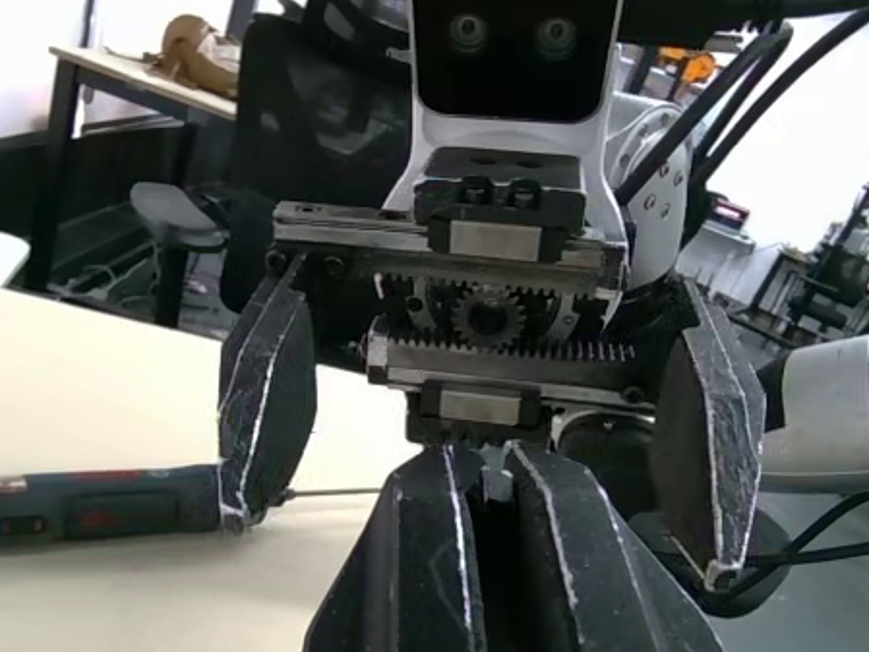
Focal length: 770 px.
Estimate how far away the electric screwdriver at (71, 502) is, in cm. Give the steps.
True span: about 3.4 cm
Edges: (69, 473), (74, 540)
Apparent span = sqrt((74 - 69)^2 + (540 - 473)^2) = 67 px
Depth = focal length * true span / apparent span = 770 * 3.4 / 67 = 39.1 cm
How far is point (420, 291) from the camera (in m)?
0.158
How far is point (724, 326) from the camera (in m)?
0.141
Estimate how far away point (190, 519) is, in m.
0.422
